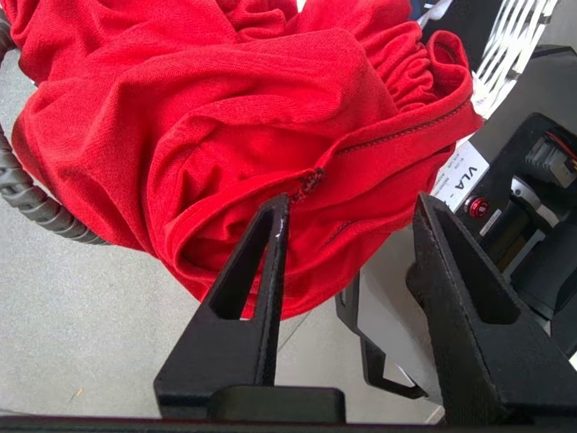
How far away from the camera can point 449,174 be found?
0.415 meters

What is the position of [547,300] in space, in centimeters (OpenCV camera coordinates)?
(26.2, 8.6, 37.7)

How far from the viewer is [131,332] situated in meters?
0.649

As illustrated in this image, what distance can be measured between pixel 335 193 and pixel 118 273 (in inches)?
20.21

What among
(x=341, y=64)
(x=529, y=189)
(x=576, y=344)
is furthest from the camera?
(x=529, y=189)

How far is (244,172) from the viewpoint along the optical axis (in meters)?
0.161

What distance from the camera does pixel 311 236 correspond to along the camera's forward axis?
0.189 meters

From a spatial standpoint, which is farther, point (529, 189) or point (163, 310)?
point (163, 310)

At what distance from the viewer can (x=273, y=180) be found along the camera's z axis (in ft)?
0.503

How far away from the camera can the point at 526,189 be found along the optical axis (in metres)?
0.542

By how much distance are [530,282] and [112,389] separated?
0.663 metres

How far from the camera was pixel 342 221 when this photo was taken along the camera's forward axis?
19.2 centimetres

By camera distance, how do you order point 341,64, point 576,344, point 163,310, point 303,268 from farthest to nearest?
point 163,310
point 576,344
point 303,268
point 341,64

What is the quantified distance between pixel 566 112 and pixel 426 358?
0.369m

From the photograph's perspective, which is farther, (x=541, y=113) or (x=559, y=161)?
(x=559, y=161)

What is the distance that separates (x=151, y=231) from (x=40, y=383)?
2.027 ft

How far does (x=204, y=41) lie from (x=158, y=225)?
3.09 inches

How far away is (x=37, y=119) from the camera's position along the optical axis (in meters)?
0.154

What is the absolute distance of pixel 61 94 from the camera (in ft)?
0.514

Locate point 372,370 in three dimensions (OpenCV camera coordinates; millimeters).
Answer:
(120, 222, 556)

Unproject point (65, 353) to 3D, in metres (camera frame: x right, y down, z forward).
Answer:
(-0.344, 0.212, 0.625)

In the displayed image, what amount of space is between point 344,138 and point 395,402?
39.82 inches

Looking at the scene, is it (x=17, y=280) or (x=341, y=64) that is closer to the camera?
(x=341, y=64)
